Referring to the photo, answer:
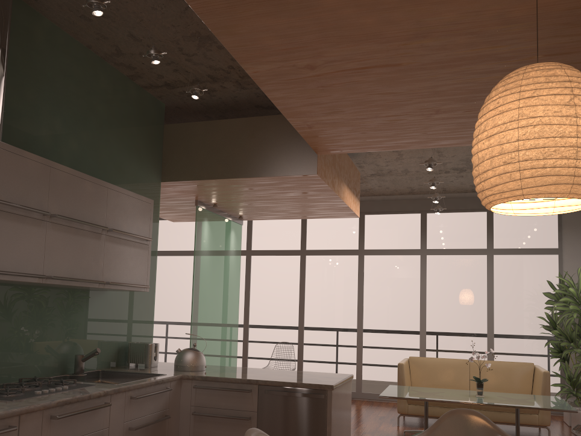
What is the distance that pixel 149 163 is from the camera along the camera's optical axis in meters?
5.03

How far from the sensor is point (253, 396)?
383cm

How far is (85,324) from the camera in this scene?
406cm

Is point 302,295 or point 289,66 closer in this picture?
point 289,66

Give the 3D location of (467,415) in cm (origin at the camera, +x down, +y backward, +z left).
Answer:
(116, -305, -104)

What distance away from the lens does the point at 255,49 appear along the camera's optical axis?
9.60 ft

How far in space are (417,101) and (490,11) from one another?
1.05 meters

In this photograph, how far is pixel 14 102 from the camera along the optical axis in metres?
3.53

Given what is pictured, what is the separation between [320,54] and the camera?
296cm

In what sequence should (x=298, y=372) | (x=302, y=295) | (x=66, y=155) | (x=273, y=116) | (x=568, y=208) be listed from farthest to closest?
(x=302, y=295)
(x=273, y=116)
(x=298, y=372)
(x=66, y=155)
(x=568, y=208)

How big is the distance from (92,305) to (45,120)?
55.7 inches

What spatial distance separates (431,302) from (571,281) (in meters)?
2.29

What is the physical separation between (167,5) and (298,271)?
20.0 ft

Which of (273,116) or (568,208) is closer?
(568,208)

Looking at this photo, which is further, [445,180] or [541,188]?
[445,180]

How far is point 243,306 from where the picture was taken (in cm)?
942

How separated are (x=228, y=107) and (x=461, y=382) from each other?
15.3ft

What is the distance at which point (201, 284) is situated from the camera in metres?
6.01

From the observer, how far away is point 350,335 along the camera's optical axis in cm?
876

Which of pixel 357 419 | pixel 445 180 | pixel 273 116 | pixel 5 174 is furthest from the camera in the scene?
pixel 445 180

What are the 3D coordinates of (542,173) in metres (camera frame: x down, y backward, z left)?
(-0.13, -1.56, -0.73)

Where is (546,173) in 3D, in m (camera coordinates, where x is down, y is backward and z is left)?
(-0.13, -1.56, -0.74)

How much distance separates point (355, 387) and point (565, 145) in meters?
7.65
